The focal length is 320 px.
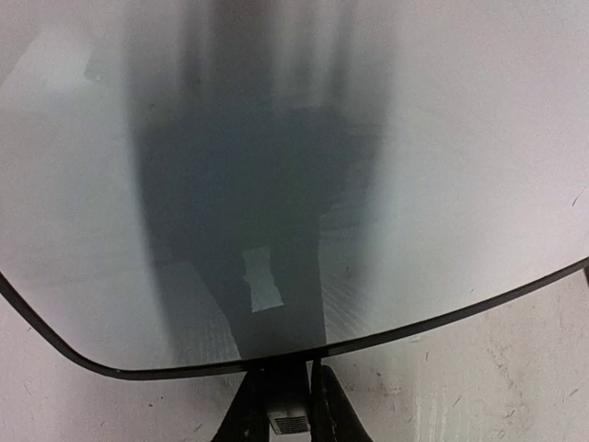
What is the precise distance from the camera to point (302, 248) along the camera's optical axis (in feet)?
0.186

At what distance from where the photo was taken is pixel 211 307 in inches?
2.55

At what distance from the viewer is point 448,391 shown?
10.1cm

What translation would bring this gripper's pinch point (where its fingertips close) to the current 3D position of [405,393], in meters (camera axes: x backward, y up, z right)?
(-0.008, -0.014, 0.042)

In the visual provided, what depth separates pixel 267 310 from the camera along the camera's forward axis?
0.221 feet

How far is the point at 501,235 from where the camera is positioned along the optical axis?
6.4 cm

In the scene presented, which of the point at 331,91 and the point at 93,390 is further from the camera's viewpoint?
the point at 93,390

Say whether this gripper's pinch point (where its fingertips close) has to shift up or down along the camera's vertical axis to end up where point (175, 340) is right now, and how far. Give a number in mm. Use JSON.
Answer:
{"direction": "up", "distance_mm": 22}

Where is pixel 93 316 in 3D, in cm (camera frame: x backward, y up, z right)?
(-6.3, -2.2, -4.5)

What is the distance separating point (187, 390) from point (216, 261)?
8.0 centimetres

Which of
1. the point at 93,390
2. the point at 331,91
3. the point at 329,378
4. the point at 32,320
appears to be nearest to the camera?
the point at 331,91

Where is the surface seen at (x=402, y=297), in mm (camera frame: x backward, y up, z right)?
(-73, -19, 28)

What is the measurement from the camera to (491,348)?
105 mm

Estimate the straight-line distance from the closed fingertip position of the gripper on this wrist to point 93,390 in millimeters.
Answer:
87

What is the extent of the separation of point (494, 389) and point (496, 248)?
0.078 m

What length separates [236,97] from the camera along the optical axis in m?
0.038

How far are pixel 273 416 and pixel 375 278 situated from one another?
51 mm

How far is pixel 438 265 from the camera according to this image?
0.219ft

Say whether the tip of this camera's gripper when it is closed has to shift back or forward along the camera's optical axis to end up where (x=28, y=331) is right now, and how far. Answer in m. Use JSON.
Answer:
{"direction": "forward", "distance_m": 0.018}

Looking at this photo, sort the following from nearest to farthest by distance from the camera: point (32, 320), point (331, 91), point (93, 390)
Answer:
point (331, 91), point (32, 320), point (93, 390)

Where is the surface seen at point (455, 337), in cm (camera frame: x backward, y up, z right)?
(-10.9, -4.6, 6.7)

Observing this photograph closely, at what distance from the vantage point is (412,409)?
3.92 inches

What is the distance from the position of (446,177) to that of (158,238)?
5.1 centimetres

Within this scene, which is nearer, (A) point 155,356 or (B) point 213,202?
(B) point 213,202

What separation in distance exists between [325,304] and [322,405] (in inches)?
1.18

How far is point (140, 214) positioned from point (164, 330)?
3.5 cm
